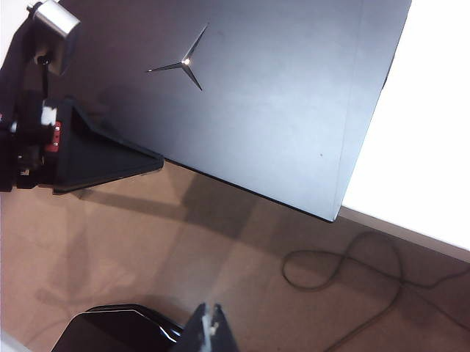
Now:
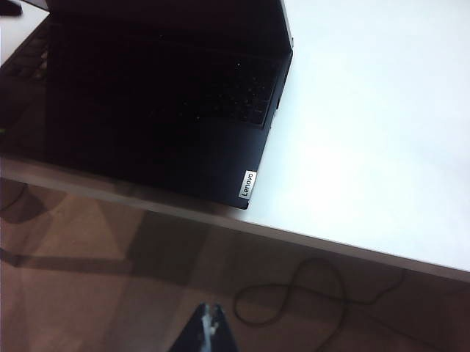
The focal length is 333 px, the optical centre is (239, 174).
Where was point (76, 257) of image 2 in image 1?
[135, 197]
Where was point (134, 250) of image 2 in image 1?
[189, 198]
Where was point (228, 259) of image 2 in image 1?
[281, 220]
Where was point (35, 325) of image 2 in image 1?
[95, 255]
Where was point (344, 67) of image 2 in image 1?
out of view
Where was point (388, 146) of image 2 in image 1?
out of view
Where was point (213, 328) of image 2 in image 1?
on the gripper
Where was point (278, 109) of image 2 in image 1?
[389, 67]
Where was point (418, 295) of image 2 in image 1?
out of view
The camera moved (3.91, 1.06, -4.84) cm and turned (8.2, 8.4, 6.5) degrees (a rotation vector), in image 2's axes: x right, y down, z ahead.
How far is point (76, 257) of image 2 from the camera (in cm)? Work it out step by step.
Match in image 1: (135, 197)
Lens distortion: small
Corrected for the turn = (135, 197) rotated by (-8.2, -8.4, -6.5) degrees = (82, 264)
Shift in y = 264 - 257 = 7 px, too small to triangulate
Depth by eye ≈ 108.6 cm
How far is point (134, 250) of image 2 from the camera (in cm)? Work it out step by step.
Match in image 1: (189, 198)
Lens distortion: small
Corrected for the turn = (189, 198) rotated by (-8.2, -8.4, -6.5) degrees = (142, 257)
Shift in x = 142 - 134 = 8 px, too small to triangulate
Depth by eye ≈ 109.4 cm
